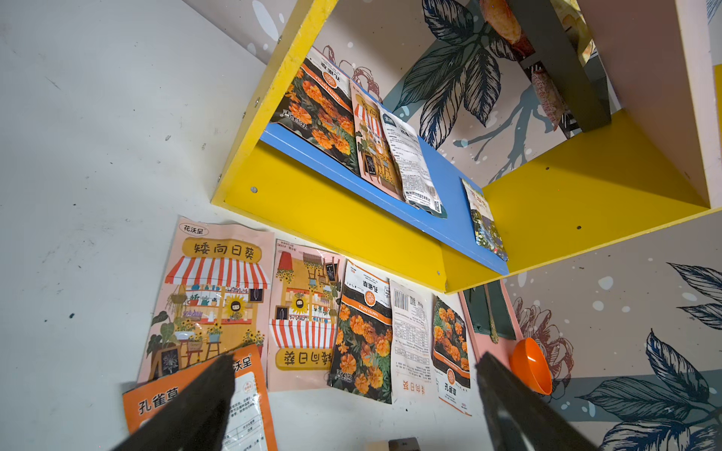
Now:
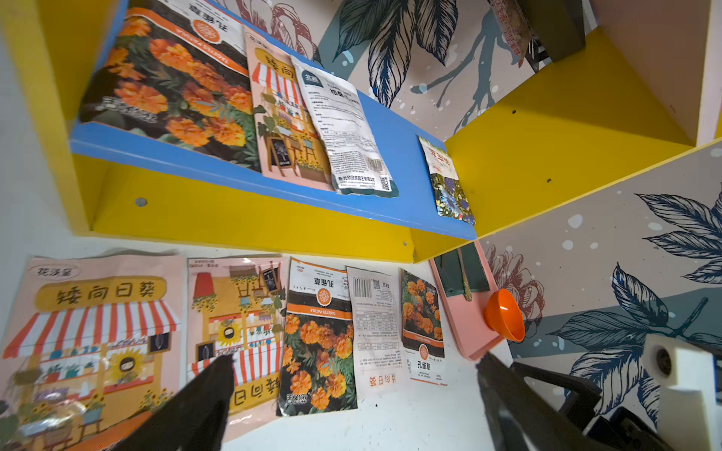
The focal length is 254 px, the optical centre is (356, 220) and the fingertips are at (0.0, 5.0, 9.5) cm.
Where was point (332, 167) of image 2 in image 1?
[402, 183]
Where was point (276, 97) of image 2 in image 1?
[368, 128]
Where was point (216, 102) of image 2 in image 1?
[334, 124]
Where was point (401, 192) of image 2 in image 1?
[448, 216]
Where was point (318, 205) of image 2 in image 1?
[389, 209]
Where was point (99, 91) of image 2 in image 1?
[282, 106]
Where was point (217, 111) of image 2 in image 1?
[335, 129]
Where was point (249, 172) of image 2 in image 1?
[351, 173]
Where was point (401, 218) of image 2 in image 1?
[447, 236]
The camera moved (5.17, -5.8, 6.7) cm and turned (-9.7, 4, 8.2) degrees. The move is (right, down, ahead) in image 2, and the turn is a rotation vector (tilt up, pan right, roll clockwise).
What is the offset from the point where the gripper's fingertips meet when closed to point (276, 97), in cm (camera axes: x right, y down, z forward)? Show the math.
Same point in image 1: (368, 128)
Lens distortion: small
With the camera's turn undone = (368, 128) rotated by (9.7, -4, -8.2) degrees = (333, 76)
Shift in x = 333 − 276 = 57 px
Pixels from centre = 333 − 356 = -23 px
Depth = (focal length × move right − pixels from centre × move ahead) ÷ shift = (254 × 5.17 − (-23) × 6.7) ÷ 57 = (1313.18 − (-154.1)) ÷ 57 = 1467.28 ÷ 57 = 25.7 cm
Right of the camera ≈ -8.0 cm
Down from the camera ≈ -11.5 cm
Offset = (right, down, depth) − fingertips = (-8.0, -11.5, 25.7) − (0.0, 5.0, 9.5) = (-8.0, -16.5, 16.2) cm
Would the fingertips close on that exact spot? no
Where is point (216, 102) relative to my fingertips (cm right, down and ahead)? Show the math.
Same point in image 1: (334, 124)
Lens distortion: small
With the camera's turn undone = (334, 124) rotated by (9.7, -4, -8.2) degrees = (295, 76)
Shift in x = 295 − 216 = 79 px
Pixels from centre = 295 − 356 = -61 px
Depth = (focal length × move right − pixels from centre × move ahead) ÷ shift = (254 × 5.17 − (-61) × 6.7) ÷ 79 = (1313.18 − (-408.7)) ÷ 79 = 1721.88 ÷ 79 = 21.8 cm
Right of the camera ≈ -12.0 cm
Down from the camera ≈ -9.5 cm
Offset = (right, down, depth) − fingertips = (-12.0, -9.5, 21.8) − (0.0, 5.0, 9.5) = (-12.0, -14.5, 12.3) cm
Would the fingertips close on that exact spot? no
